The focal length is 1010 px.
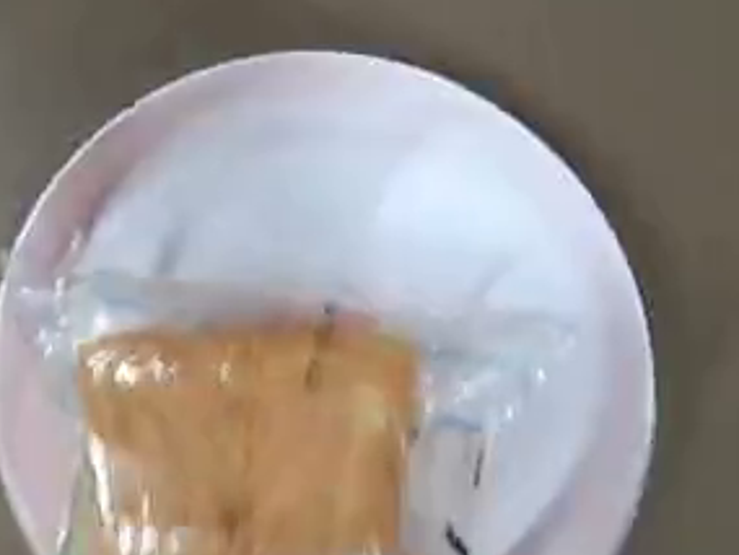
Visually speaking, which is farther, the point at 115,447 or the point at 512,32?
the point at 512,32

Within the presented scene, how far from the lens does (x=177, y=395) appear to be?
217mm

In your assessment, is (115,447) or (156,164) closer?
(115,447)

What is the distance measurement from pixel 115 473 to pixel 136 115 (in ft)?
0.378

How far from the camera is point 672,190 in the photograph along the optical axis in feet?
0.964

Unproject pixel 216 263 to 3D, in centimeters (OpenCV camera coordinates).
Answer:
(-4.6, -0.4, 29.7)

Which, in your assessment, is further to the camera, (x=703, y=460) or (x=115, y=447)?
(x=703, y=460)

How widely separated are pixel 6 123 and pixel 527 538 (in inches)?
7.83

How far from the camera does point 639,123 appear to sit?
0.293 meters

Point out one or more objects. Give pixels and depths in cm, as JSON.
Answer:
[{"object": "white plate", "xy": [423, 162], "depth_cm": 29.2}]

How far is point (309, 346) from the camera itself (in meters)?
0.218

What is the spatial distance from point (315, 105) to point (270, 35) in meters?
0.027

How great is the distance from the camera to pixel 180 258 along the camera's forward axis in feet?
0.977

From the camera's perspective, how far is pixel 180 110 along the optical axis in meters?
0.291

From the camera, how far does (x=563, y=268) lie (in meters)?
0.287

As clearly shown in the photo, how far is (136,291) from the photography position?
29.9cm

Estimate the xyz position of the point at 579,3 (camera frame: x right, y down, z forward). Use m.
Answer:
(0.058, -0.077, 0.293)

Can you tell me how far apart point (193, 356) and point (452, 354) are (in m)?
0.099
